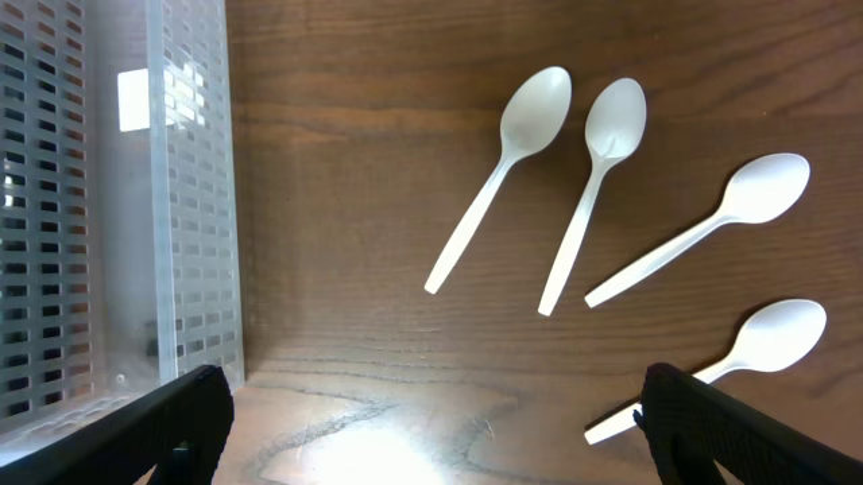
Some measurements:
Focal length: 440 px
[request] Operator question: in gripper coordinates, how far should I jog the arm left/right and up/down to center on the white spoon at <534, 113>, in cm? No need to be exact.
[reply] right by 7 cm, then up by 3 cm
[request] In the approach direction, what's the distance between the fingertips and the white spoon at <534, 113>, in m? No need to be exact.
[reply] 0.22 m
